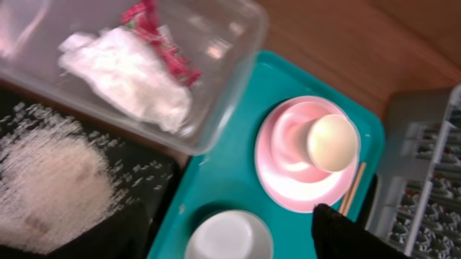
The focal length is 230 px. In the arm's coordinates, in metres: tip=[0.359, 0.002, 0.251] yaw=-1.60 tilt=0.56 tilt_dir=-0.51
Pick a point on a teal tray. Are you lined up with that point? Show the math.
Teal tray: pixel (220, 186)
Where the gripper would land: (180, 159)
Gap right in the picture ~ 0.059 m
Gap up in the picture ~ -0.043 m
Picture right, in the arm's axes = (cos(yaw), sin(yaw)) = (cos(-1.60), sin(-1.60)) = (-0.029, -1.000)
Picture up, in the arm's axes = (-sin(yaw), cos(yaw)) = (1.000, -0.029)
Move = gap right * picture right + gap up * picture up = 0.059 * (-0.029, -1.000) + (-0.043) * (1.000, -0.029) = (-0.045, -0.058) m
Goal = tip + move = (0.359, 0.002) + (-0.045, -0.058) = (0.314, -0.056) m
Distance to move = sqrt((-0.045)**2 + (-0.058)**2) = 0.073 m
Lined up (within 0.02 m)? 0.073 >= 0.02, so no
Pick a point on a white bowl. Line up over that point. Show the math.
White bowl: pixel (233, 237)
Where the gripper would land: (180, 159)
Gap right in the picture ~ 0.079 m
Gap up in the picture ~ -0.119 m
Picture right, in the arm's axes = (cos(yaw), sin(yaw)) = (cos(-1.60), sin(-1.60)) = (-0.029, -1.000)
Picture up, in the arm's axes = (-sin(yaw), cos(yaw)) = (1.000, -0.029)
Move = gap right * picture right + gap up * picture up = 0.079 * (-0.029, -1.000) + (-0.119) * (1.000, -0.029) = (-0.121, -0.076) m
Goal = tip + move = (0.359, 0.002) + (-0.121, -0.076) = (0.238, -0.074) m
Distance to move = sqrt((-0.121)**2 + (-0.076)**2) = 0.143 m
Lined up already (within 0.02 m)? 0.143 >= 0.02, so no
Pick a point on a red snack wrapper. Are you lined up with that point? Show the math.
Red snack wrapper: pixel (140, 18)
Where the gripper would land: (180, 159)
Gap right in the picture ~ -0.057 m
Gap up in the picture ~ 0.183 m
Picture right, in the arm's axes = (cos(yaw), sin(yaw)) = (cos(-1.60), sin(-1.60)) = (-0.029, -1.000)
Picture up, in the arm's axes = (-sin(yaw), cos(yaw)) = (1.000, -0.029)
Move = gap right * picture right + gap up * picture up = -0.057 * (-0.029, -1.000) + 0.183 * (1.000, -0.029) = (0.185, 0.052) m
Goal = tip + move = (0.359, 0.002) + (0.185, 0.052) = (0.544, 0.054) m
Distance to move = sqrt(0.185**2 + 0.052**2) = 0.192 m
Lined up (within 0.02 m)? 0.192 >= 0.02, so no
